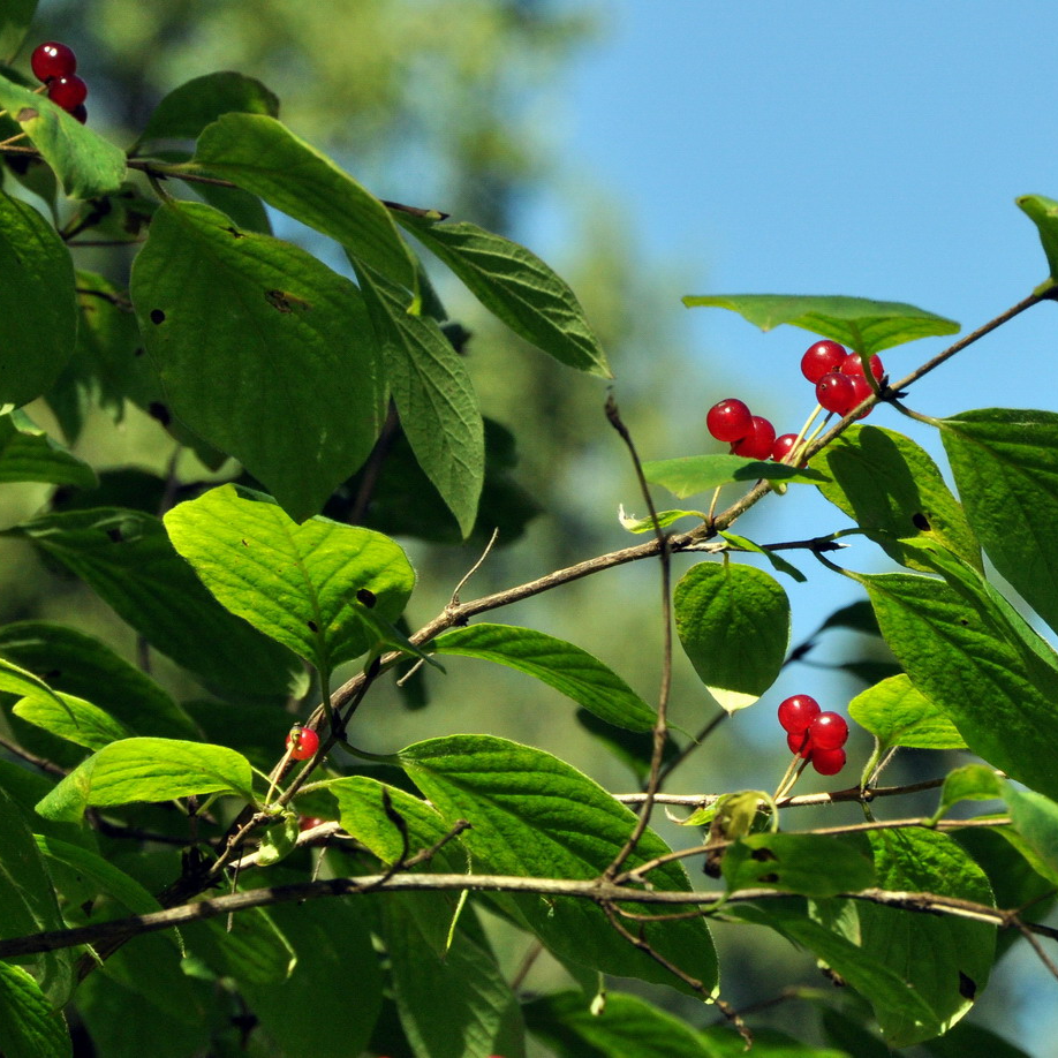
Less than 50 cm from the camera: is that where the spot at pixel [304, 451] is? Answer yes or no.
yes
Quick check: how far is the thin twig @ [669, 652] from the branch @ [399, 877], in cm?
approx. 6.7 cm
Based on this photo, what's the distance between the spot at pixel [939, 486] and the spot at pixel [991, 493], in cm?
approx. 1.5 cm
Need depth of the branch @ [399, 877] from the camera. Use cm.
approx. 36.6 cm
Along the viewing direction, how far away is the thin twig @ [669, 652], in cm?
approx. 35.3 cm
